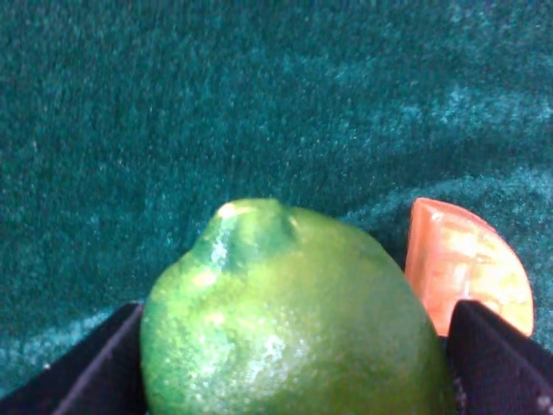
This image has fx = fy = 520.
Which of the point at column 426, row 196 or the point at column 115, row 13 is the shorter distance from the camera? point at column 115, row 13
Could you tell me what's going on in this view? A shiny green object that looks like a fruit or vegetable sits between two dark, blurry gripper fingers. Beside it is an orange-red wedge-shaped piece. The background is a dark teal, velvety fabric.
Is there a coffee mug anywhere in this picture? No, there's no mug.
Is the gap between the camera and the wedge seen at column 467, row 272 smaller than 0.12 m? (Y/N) N
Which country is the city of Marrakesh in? Marrakesh is in Morocco.
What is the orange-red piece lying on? It is lying on a dark teal, velvety cloth.
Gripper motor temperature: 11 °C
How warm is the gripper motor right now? 11 °C
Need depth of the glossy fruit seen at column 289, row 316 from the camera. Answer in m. 0.088
